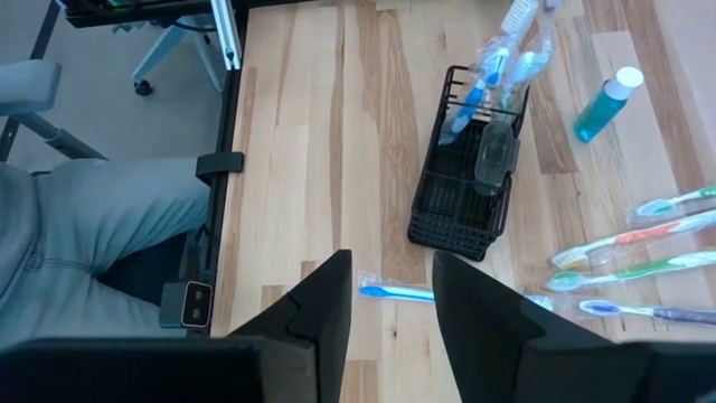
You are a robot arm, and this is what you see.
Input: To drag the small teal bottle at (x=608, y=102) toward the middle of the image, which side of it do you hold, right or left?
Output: left
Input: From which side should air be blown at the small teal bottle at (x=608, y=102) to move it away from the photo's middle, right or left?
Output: left
